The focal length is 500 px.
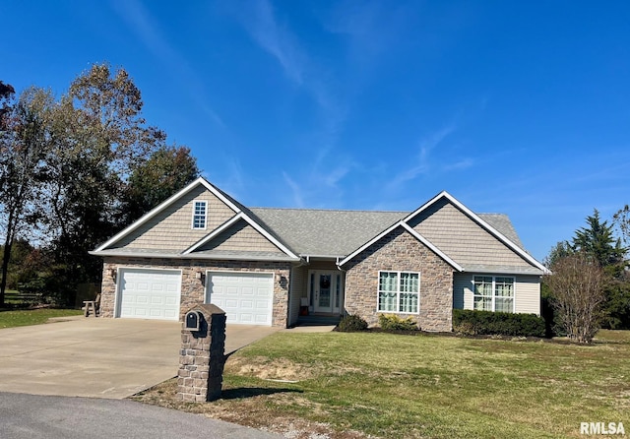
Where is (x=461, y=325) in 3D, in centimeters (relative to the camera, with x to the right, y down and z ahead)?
(586, 424, 1991)

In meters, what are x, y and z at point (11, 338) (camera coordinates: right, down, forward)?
(-8.82, 3.45, 14.43)

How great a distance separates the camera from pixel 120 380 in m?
9.10

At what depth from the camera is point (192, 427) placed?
638 cm

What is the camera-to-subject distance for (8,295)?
34312 mm

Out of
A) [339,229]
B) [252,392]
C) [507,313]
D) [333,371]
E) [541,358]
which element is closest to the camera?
[252,392]

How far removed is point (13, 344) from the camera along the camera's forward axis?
1322 centimetres

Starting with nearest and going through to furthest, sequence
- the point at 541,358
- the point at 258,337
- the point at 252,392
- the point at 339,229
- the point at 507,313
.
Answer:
1. the point at 252,392
2. the point at 541,358
3. the point at 258,337
4. the point at 507,313
5. the point at 339,229

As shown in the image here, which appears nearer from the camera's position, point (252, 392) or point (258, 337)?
point (252, 392)

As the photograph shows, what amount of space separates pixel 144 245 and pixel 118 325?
443cm

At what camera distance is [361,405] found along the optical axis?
7.91 metres

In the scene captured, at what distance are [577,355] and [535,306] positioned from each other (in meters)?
6.81

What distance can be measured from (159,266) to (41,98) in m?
15.9

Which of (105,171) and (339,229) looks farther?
(105,171)

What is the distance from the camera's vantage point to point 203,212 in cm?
2252

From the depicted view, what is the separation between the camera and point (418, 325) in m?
20.4

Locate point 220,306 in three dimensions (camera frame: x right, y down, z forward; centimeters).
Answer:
(-391, 362, 2064)

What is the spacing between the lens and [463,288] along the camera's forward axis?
21297 mm

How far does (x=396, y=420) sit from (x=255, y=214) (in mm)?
21423

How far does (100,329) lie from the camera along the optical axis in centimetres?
1722

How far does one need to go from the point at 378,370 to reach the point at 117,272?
14470mm

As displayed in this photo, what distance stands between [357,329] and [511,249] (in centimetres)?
794

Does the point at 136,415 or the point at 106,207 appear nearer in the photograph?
the point at 136,415
